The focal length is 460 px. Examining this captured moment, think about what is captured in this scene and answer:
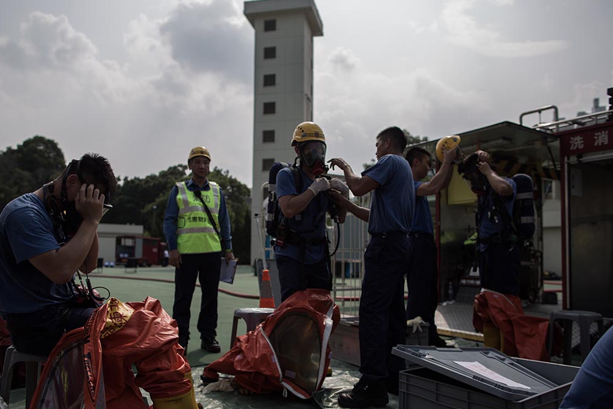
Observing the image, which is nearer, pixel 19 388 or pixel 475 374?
pixel 475 374

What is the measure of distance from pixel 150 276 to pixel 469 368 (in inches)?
618

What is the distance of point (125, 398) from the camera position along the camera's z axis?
2.09 metres

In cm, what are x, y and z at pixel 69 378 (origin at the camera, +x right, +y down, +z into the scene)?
(-103, 76, 199)

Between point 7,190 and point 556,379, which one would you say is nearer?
point 556,379

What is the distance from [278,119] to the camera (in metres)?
27.9

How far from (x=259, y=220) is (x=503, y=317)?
3295mm

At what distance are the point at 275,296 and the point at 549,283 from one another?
14.9m

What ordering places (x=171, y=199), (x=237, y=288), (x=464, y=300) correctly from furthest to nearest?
1. (x=237, y=288)
2. (x=464, y=300)
3. (x=171, y=199)

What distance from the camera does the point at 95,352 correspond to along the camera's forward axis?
1852 millimetres

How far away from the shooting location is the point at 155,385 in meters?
2.16

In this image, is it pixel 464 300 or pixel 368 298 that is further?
pixel 464 300

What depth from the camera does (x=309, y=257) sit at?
140 inches

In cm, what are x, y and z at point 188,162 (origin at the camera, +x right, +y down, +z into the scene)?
(-137, -49, 532)

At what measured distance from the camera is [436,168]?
7397 millimetres

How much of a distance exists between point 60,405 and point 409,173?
108 inches

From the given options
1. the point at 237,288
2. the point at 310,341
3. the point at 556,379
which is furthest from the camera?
the point at 237,288

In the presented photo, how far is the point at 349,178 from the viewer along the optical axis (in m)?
3.54

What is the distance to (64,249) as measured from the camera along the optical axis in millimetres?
2105

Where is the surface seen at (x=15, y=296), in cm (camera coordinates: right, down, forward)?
(-139, 44, 220)

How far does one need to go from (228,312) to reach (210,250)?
326cm

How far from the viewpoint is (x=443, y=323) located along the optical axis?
21.0ft

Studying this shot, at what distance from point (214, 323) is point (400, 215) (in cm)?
262
